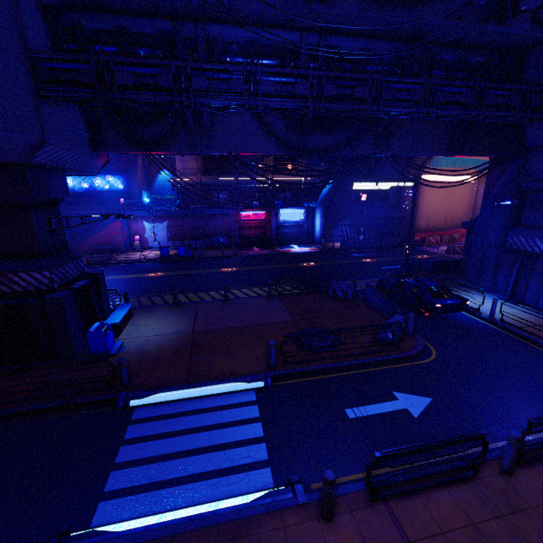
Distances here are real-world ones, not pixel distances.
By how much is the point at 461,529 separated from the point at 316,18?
1563 cm

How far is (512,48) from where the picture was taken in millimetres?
12898

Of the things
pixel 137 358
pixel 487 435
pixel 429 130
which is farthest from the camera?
pixel 429 130

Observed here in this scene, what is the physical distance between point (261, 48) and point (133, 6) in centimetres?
502

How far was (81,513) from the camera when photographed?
5.71 meters

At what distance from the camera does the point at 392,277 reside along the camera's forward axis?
21.4 meters

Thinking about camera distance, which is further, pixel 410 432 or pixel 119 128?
pixel 119 128

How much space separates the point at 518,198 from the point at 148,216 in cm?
3389

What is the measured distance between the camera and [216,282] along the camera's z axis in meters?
20.8

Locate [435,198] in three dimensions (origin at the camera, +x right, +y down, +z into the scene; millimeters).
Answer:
(21277, -9402, 35188)

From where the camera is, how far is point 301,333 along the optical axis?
10.0 meters

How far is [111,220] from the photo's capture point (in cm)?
3170

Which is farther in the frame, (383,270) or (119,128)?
(383,270)

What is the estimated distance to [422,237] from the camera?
3531 centimetres

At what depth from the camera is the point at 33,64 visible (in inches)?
347

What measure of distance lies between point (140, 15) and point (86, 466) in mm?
14670

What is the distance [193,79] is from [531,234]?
18.9 metres

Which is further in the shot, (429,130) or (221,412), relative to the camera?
(429,130)

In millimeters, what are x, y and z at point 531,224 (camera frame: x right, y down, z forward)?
(14764, -2673, 15414)

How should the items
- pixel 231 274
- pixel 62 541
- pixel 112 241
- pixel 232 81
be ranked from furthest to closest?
pixel 112 241, pixel 231 274, pixel 232 81, pixel 62 541

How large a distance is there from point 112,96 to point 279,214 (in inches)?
1050

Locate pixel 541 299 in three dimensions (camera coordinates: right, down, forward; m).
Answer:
(14.34, 1.51, 14.41)

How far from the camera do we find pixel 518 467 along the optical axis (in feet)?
20.6
